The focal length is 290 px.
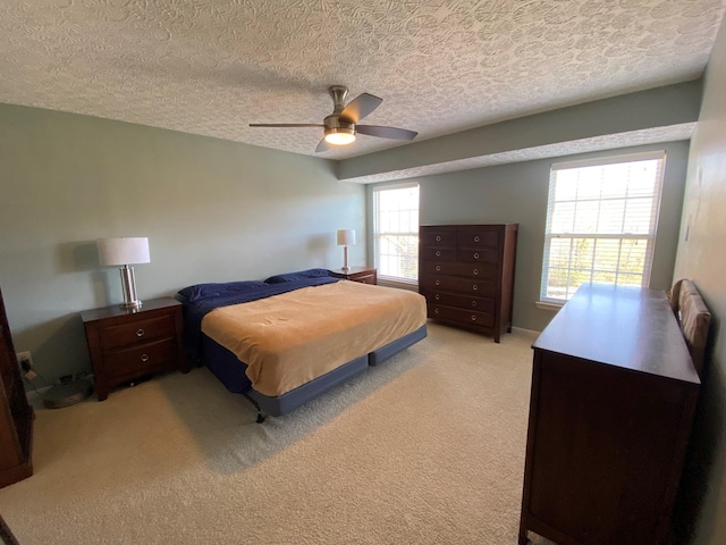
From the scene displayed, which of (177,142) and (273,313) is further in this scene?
(177,142)

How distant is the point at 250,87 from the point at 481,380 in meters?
3.16

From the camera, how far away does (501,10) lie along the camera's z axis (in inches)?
57.4

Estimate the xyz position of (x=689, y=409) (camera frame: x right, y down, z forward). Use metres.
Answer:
(1.09, 0.46, 0.97)

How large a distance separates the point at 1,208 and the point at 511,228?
491cm

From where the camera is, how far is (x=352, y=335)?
2.44m

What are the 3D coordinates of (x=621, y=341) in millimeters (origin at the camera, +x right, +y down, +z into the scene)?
(1131, 301, 1282)

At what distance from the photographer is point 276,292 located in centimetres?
343

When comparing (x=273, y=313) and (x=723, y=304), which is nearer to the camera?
(x=723, y=304)

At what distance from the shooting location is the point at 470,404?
2.41m

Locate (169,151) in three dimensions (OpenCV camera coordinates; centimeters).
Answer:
(-211, -132, 319)

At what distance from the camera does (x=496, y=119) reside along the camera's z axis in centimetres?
301

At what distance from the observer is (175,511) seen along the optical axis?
154 centimetres

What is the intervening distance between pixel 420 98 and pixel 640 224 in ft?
8.56

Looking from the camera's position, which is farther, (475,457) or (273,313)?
(273,313)

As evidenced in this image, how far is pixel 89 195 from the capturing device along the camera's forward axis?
2.77 metres

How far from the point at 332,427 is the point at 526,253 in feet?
10.2

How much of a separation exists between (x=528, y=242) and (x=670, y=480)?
3.05m

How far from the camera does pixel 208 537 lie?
142 cm

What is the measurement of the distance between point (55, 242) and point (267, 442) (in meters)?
2.62

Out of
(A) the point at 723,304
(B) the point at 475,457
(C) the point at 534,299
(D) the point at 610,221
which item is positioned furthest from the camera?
(C) the point at 534,299

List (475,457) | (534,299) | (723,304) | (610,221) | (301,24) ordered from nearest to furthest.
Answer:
1. (723,304)
2. (301,24)
3. (475,457)
4. (610,221)
5. (534,299)

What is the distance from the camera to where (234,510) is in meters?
1.55
